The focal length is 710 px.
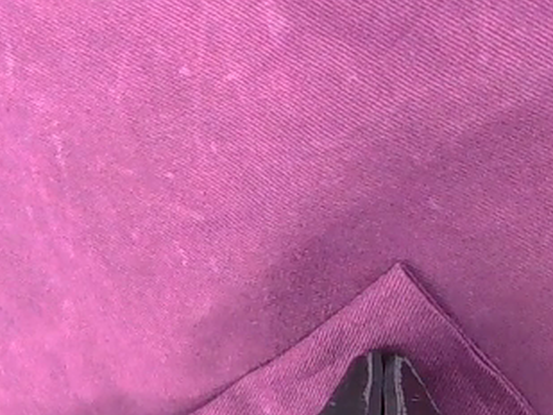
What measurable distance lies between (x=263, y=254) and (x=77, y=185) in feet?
0.137

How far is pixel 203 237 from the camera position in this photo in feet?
0.488

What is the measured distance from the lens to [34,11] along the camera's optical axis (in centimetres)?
14.6

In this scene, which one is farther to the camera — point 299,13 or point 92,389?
point 92,389

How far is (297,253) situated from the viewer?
142 mm

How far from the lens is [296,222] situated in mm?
140

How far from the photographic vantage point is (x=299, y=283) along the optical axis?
0.144m

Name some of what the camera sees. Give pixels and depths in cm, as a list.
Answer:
- cloth [340, 63]: 12.8 cm

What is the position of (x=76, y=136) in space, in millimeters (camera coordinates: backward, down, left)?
(-151, -14, 39)

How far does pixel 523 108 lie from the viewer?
0.118 metres

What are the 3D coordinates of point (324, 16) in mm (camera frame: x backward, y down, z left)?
(-127, -33, -9)

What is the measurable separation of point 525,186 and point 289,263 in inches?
1.94

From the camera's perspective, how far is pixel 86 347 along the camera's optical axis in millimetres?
169

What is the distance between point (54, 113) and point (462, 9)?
0.271 ft

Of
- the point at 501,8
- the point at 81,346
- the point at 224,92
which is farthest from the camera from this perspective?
the point at 81,346

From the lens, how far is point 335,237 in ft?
0.454

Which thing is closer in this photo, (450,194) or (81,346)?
(450,194)
